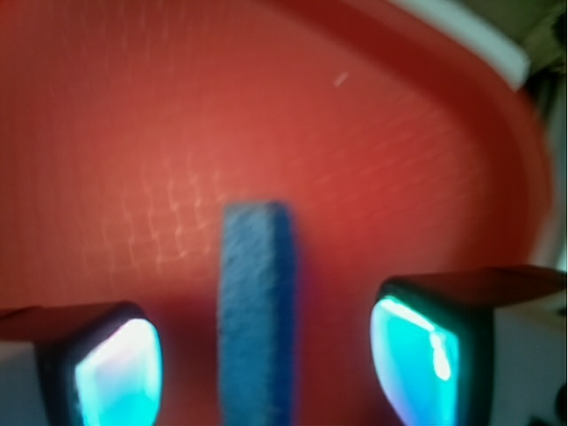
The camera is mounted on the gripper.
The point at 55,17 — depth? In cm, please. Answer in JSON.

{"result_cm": 10.7}

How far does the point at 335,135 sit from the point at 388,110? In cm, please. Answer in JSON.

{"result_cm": 2.3}

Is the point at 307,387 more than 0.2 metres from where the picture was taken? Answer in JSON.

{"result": false}

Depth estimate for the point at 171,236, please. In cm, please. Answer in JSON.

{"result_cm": 10.1}

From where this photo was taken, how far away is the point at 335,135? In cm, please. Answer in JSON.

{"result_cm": 10.7}

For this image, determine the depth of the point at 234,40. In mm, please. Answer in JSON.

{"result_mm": 109}

